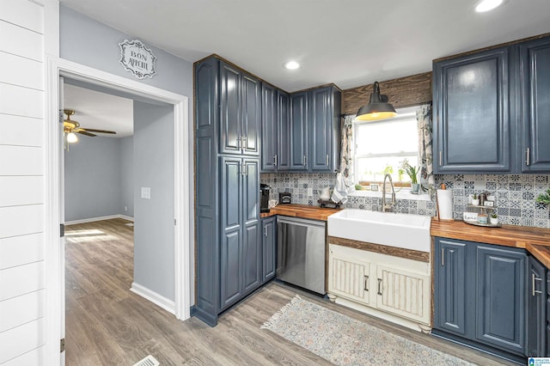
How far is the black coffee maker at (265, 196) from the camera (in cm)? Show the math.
Opposite edges: (265, 183), (264, 212)
Actual span ≈ 35.6 cm
Span in the image = √((265 - 264)² + (212 - 183)²) = 29 px
Focal length ≈ 230 px
Depth = focal length × actual span / span in the image = 230 × 35.6 / 29 = 282.3 cm
